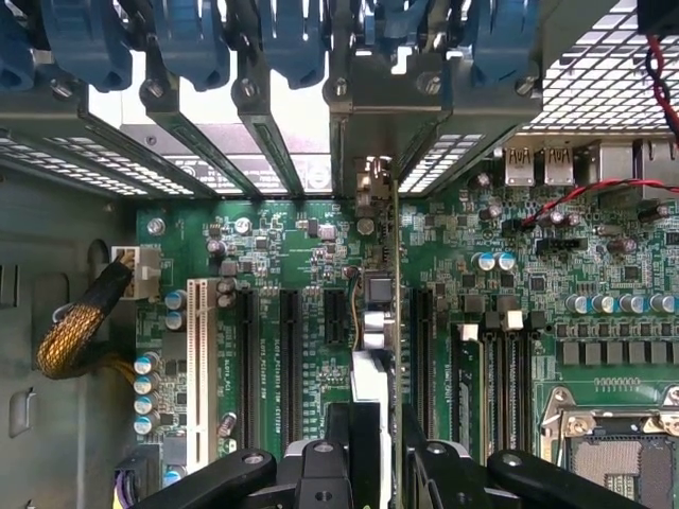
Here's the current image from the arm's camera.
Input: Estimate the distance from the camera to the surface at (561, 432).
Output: 19.7cm
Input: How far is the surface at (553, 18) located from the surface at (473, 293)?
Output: 13.2cm
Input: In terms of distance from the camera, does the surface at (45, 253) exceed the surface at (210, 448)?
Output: nope
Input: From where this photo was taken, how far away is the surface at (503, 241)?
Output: 20.2cm
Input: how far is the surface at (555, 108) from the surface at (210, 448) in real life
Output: 19.8cm
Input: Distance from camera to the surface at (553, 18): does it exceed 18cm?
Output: nope
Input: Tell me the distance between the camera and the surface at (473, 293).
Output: 20.1cm
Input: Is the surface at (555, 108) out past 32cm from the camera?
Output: nope
